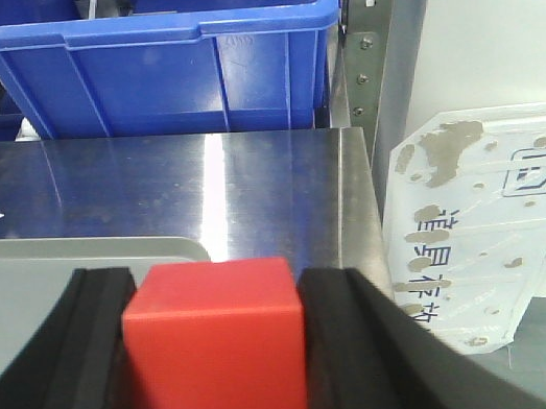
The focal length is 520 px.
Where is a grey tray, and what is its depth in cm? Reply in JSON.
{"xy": [5, 296], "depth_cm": 42.8}
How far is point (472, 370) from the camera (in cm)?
7.7
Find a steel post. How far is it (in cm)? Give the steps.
Position in the image: (364, 25)
Endpoints: (344, 43), (386, 48)
Span in pixels = √((386 − 344)² + (48 − 43)²) = 42 px
True span ≈ 5.2 cm
Depth = focal length × true span / span in pixels = 520 × 5.2 / 42 = 64.4 cm
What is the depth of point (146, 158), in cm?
53.7
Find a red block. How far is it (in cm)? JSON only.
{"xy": [215, 343], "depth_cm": 9.8}
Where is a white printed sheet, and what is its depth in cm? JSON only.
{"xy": [469, 223], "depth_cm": 91.3}
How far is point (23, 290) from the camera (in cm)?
43.0
